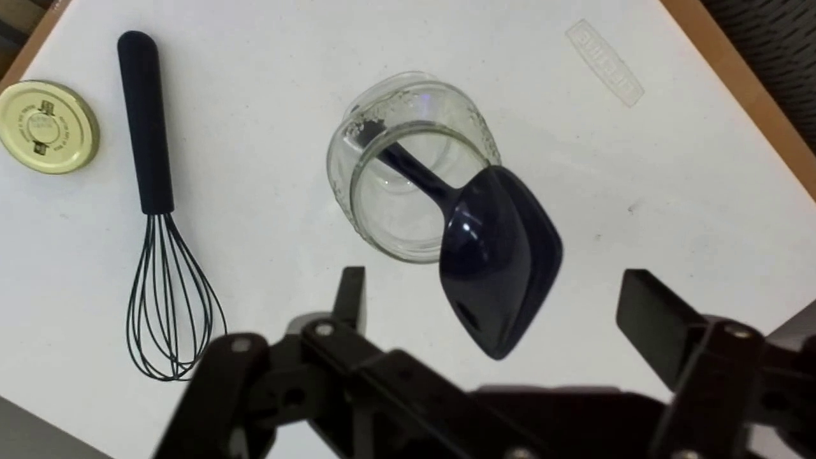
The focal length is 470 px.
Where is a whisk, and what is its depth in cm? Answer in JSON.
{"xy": [171, 284], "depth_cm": 39.1}
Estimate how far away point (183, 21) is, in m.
0.322
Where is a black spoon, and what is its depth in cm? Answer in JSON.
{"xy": [502, 252], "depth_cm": 15.4}
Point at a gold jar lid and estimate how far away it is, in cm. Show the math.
Position in the image: (49, 128)
Endpoints: (49, 83), (49, 173)
Size in the image = 173 − 83 = 90 px
Physical size ≈ 6.5 cm
Depth = focal length × physical size ÷ size in the image = 470 × 6.5 ÷ 90 = 33.9 cm
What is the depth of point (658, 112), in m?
0.367
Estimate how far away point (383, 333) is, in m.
0.422
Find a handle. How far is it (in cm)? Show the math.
Position in the image: (137, 45)
Endpoints: (135, 31), (159, 214)
Size in the image = √((159 − 135)² + (214 − 31)²) = 185 px
Physical size ≈ 12.4 cm
Depth = focal length × physical size ÷ size in the image = 470 × 12.4 ÷ 185 = 31.5 cm
